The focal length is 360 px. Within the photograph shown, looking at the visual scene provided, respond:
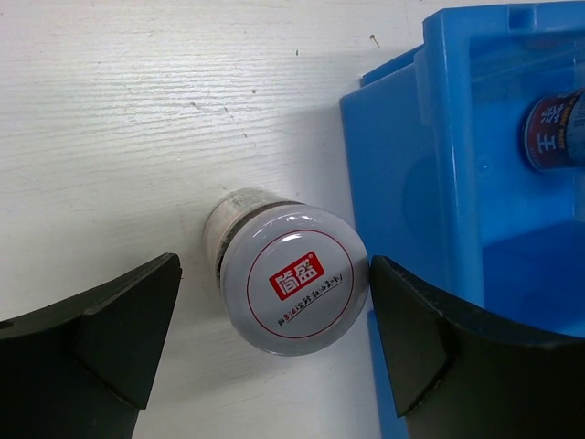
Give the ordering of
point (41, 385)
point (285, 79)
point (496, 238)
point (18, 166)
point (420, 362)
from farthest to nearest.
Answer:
1. point (496, 238)
2. point (285, 79)
3. point (18, 166)
4. point (420, 362)
5. point (41, 385)

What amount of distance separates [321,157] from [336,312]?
0.391 ft

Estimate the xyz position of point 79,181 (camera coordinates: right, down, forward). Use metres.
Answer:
(-0.113, -0.023, 0.196)

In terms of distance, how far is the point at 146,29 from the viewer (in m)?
0.195

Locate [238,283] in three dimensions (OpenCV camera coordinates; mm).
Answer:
(-17, 22, 131)

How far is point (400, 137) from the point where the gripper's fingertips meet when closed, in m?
0.087

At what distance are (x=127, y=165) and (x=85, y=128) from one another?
0.093 feet

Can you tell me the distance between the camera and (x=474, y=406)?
67mm

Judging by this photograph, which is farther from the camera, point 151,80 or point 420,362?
point 151,80

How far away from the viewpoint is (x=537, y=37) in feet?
0.470

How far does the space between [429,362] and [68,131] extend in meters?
0.202

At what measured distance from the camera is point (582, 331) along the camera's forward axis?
17.5 cm

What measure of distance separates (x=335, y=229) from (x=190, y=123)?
4.66 inches

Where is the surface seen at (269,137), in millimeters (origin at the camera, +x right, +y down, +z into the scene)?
(-10, -53, 223)

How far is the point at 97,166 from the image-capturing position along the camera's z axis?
0.198m

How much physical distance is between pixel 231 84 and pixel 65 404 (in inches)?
7.17

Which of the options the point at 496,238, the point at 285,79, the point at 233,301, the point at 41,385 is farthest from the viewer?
the point at 496,238

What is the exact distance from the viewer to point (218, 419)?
0.242 metres

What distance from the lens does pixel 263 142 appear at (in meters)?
0.222

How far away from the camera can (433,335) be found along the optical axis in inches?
3.33

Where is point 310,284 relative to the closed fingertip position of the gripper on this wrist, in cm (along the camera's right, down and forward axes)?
(1.5, 0.7, -1.0)

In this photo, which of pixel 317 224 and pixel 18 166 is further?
pixel 18 166

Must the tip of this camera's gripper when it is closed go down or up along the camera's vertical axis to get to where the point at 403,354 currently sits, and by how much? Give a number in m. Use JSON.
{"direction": "down", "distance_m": 0.023}

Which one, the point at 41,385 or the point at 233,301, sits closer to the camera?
the point at 41,385

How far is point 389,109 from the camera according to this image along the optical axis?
0.178 meters

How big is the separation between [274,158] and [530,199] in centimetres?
21.8

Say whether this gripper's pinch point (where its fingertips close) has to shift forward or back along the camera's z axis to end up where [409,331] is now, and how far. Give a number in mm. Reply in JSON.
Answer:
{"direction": "back", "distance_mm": 48}
